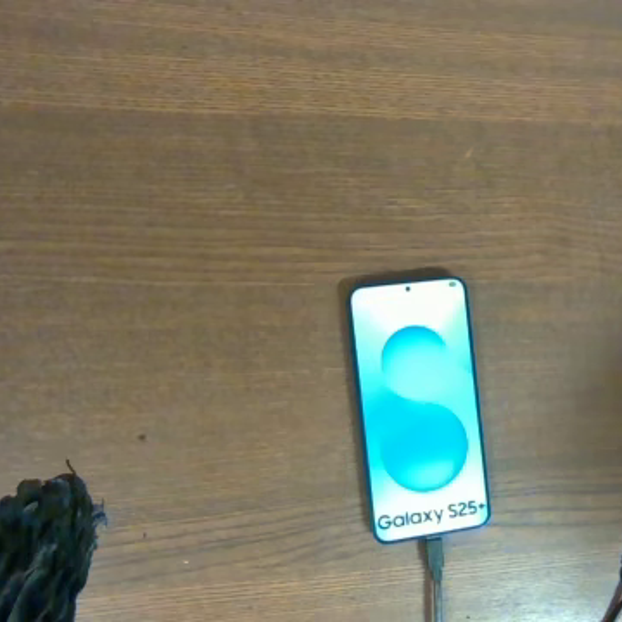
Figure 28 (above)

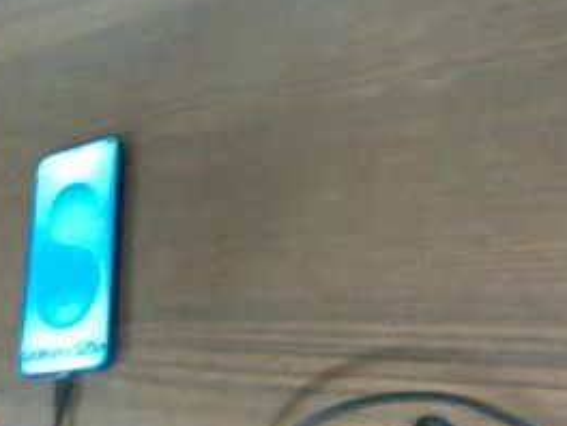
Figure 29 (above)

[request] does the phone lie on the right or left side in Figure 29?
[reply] Left
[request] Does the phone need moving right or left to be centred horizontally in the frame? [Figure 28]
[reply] Left
